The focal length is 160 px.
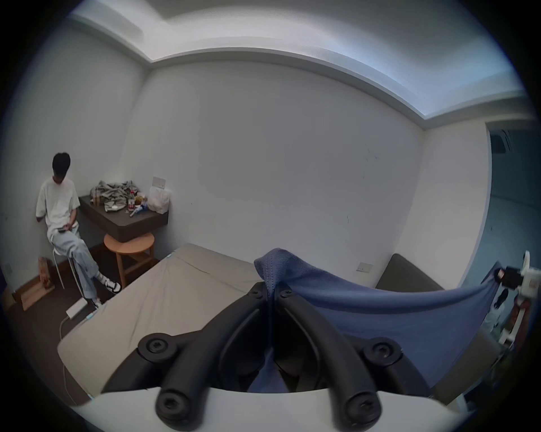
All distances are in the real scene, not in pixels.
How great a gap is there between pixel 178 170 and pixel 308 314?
158.8cm

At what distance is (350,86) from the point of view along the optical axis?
103.1 cm

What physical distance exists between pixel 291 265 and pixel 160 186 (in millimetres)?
1675

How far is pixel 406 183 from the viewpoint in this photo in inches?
46.30

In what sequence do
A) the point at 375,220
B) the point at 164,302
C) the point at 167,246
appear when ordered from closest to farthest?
the point at 164,302 < the point at 375,220 < the point at 167,246

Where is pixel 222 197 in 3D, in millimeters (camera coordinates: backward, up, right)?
(-1320, 165, -414)

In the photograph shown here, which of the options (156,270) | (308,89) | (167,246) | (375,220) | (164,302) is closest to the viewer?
(164,302)

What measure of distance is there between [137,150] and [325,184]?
6.491ft

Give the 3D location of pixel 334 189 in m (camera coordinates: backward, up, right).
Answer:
(-1.244, 0.220, 0.528)

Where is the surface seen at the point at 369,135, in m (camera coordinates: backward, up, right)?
(-1.121, 0.711, 0.871)

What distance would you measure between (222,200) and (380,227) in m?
1.468

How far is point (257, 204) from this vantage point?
1312mm

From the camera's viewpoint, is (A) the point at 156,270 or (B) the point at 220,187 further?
(B) the point at 220,187

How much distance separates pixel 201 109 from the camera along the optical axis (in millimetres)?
1168

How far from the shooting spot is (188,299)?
79.9cm

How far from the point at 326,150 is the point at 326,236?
72.7 cm

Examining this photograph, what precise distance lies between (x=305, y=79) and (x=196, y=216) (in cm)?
160.4

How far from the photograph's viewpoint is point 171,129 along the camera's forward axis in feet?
4.000

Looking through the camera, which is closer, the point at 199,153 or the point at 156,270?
the point at 156,270

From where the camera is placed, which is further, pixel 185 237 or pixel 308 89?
pixel 185 237

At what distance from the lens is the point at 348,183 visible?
122.5 centimetres

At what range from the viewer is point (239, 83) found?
3.613 ft

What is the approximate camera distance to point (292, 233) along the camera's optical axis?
1.342m
